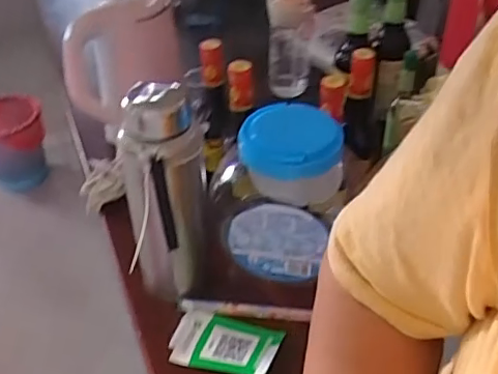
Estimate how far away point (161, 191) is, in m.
0.61
